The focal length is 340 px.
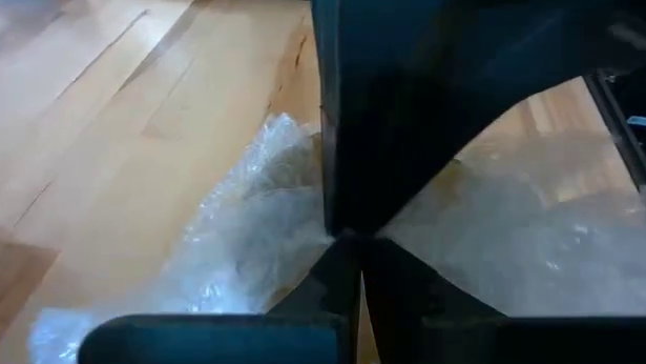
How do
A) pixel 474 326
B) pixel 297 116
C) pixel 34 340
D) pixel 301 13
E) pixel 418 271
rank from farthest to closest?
pixel 301 13 → pixel 297 116 → pixel 34 340 → pixel 418 271 → pixel 474 326

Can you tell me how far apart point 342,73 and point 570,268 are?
22.7 centimetres

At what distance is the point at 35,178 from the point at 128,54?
175 millimetres

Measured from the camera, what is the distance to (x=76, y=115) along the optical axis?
31.1 centimetres

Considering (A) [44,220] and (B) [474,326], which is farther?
(A) [44,220]

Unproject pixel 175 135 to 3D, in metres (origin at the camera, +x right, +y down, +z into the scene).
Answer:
(-0.129, -0.041, 0.301)

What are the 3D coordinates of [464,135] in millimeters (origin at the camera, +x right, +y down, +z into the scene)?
(44, -15, 105)

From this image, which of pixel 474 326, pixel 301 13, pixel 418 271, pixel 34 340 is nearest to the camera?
pixel 474 326

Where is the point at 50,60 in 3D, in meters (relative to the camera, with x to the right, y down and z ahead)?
(-0.286, -0.127, 0.361)

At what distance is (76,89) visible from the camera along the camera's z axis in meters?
0.332

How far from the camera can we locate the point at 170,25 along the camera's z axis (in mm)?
412

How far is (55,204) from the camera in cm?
25.1

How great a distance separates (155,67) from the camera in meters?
0.360

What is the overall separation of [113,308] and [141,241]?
46mm

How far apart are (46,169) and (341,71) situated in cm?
28.9

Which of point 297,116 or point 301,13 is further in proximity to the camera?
point 301,13

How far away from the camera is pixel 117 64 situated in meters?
0.361

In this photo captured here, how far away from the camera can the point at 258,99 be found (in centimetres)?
33.6

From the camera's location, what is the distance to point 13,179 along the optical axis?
10.35 inches

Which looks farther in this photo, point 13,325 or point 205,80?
point 205,80

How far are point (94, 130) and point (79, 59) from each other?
0.122 metres

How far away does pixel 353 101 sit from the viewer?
0.301ft

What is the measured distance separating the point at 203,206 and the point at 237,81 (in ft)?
0.519
